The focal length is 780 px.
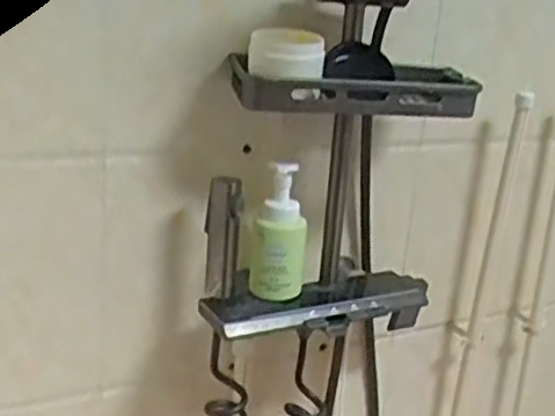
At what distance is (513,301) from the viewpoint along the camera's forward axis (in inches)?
49.05

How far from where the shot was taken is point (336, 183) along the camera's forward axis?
97.7 cm

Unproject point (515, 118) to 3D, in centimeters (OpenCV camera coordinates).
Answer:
(33.4, -12.5, 107.7)

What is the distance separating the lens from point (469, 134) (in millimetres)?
1101

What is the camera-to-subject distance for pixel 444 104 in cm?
86.0

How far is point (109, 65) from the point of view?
2.736 ft

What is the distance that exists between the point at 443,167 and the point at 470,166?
4.8cm

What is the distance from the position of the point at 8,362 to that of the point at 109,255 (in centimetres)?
16.6

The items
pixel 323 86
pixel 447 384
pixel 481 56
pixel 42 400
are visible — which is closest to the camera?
pixel 323 86

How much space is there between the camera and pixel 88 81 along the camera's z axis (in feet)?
2.715

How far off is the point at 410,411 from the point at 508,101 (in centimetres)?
54.2

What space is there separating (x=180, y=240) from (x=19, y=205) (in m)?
0.193

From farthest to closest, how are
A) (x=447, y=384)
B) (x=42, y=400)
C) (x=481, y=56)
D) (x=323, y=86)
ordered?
(x=447, y=384) → (x=481, y=56) → (x=42, y=400) → (x=323, y=86)

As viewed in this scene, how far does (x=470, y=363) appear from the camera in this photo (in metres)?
1.262

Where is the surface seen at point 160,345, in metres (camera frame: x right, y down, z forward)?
(-0.148, 0.174, 0.989)

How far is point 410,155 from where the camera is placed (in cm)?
109.0

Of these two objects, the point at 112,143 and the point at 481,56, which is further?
the point at 481,56

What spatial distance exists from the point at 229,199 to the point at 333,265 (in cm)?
20.0

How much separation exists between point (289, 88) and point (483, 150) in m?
0.436

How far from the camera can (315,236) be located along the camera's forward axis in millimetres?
975

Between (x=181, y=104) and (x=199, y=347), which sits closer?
(x=181, y=104)

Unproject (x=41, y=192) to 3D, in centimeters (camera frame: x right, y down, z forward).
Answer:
(-25.4, -1.6, 84.7)
